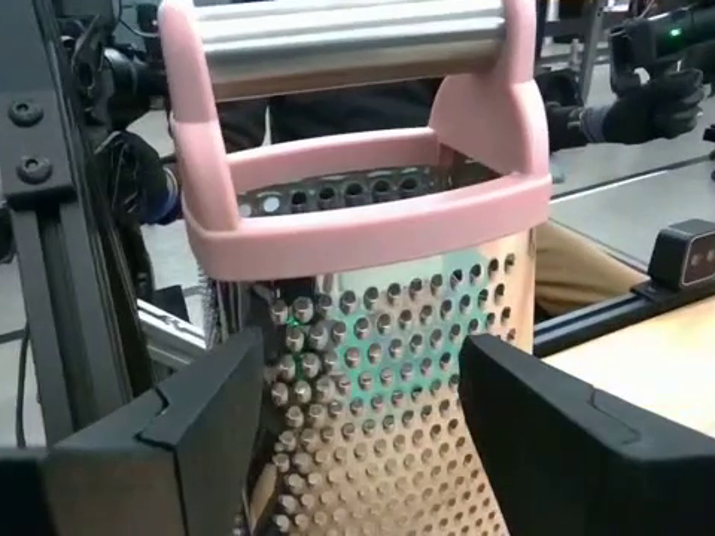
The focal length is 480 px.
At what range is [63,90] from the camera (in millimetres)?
154

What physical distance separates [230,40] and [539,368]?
0.107 m

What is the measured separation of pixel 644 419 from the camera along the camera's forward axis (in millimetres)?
68

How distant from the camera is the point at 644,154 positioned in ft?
10.809

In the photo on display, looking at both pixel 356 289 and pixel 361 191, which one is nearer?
pixel 356 289

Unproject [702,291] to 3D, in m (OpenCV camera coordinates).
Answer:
(0.284, 0.019, 0.422)

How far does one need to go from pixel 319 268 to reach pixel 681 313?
386 mm

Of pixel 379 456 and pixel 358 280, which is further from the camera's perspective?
pixel 379 456

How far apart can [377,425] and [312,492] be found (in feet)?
0.099

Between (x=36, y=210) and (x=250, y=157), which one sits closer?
(x=36, y=210)

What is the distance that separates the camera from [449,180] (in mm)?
194

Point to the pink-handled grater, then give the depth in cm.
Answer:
(365, 224), 12.8 cm

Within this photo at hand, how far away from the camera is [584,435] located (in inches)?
2.56

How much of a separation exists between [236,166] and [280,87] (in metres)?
0.054

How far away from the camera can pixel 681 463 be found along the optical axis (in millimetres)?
52

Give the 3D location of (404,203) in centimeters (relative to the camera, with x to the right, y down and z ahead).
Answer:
(1.3, -1.8, 13.6)

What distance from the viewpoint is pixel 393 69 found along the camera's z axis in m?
0.143

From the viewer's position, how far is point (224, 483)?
0.245 ft
